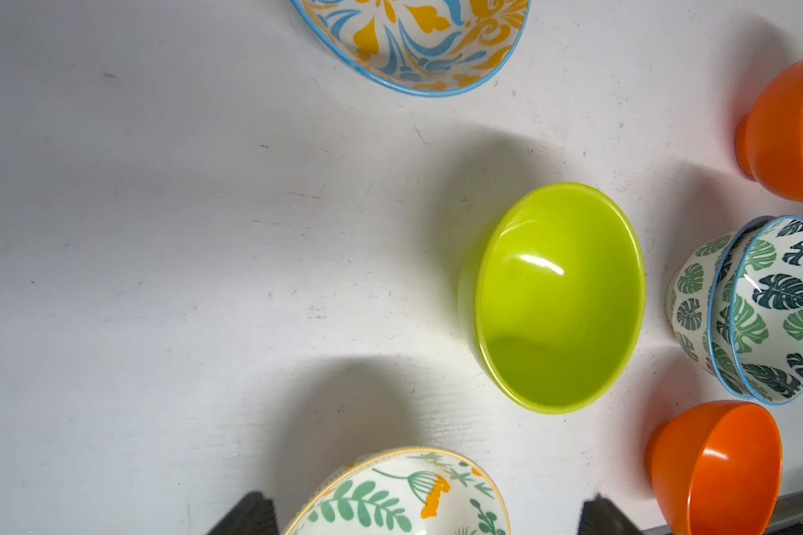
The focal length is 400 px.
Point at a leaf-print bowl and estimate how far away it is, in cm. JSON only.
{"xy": [779, 299], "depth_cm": 30.7}
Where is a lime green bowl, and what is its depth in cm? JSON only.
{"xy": [558, 291], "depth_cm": 24.9}
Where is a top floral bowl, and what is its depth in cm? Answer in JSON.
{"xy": [416, 10], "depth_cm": 21.3}
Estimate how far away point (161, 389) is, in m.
0.183
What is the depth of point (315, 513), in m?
0.211
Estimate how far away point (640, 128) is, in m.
0.295
